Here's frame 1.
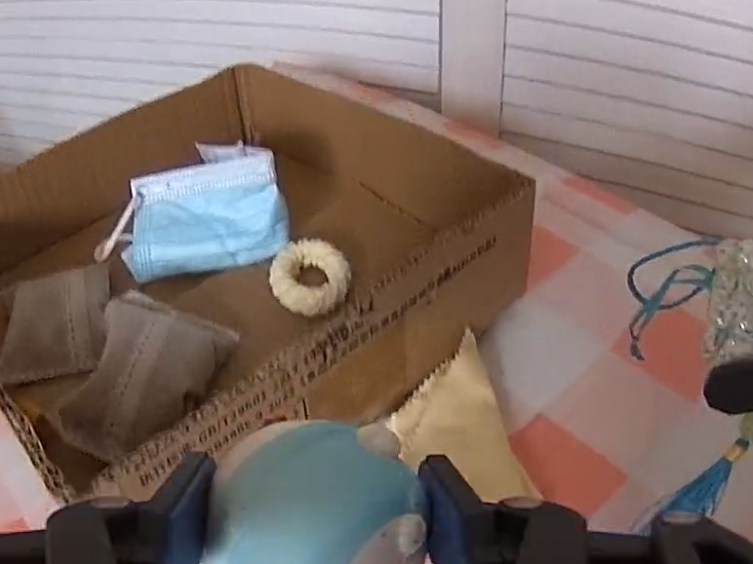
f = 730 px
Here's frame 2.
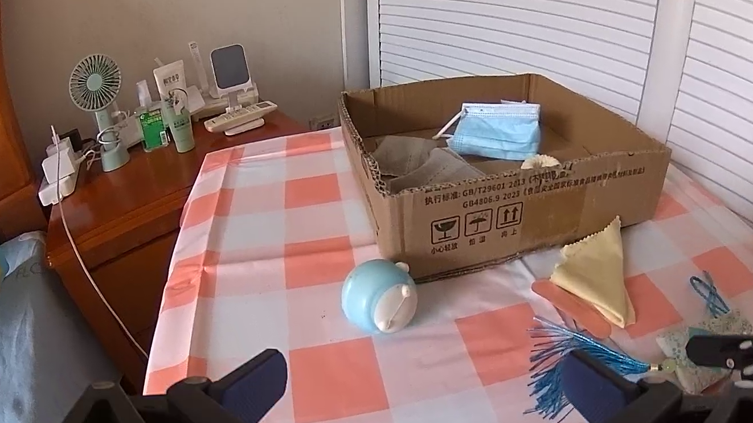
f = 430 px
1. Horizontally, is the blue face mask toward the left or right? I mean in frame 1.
left
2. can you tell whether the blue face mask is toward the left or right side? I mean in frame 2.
right
